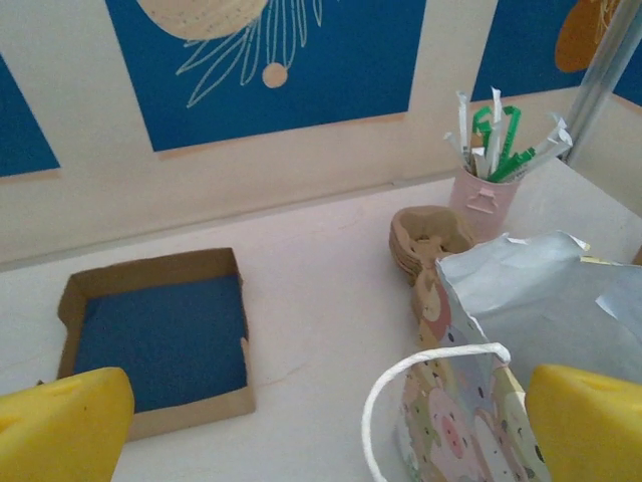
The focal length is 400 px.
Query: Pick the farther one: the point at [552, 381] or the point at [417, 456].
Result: point at [417, 456]
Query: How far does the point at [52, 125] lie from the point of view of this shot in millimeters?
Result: 505
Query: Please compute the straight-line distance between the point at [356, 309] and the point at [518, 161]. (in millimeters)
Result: 282
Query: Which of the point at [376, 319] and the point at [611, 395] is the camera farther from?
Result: point at [376, 319]
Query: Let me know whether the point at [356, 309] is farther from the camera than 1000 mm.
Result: Nope
